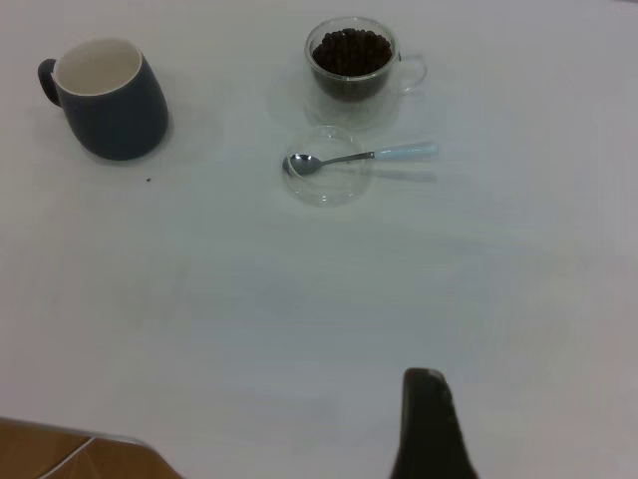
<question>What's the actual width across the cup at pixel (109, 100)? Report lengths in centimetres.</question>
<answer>9.0</answer>
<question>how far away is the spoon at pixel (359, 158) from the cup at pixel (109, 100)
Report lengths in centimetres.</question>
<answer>23.7</answer>
